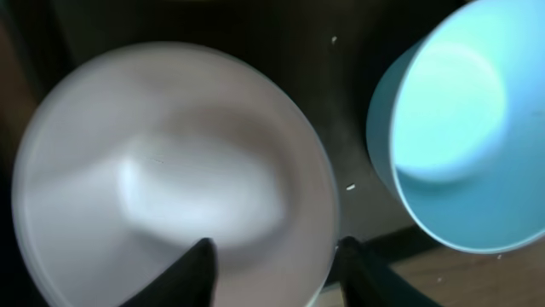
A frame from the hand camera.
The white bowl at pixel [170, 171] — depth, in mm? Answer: Approximately 160mm.
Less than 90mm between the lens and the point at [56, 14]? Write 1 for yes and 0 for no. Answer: 0
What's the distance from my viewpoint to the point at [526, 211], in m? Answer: Approximately 0.147m.
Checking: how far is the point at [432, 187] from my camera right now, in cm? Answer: Approximately 17.0cm.
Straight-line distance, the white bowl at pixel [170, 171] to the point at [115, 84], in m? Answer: Approximately 0.054m.
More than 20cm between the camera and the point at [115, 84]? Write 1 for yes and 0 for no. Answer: 0
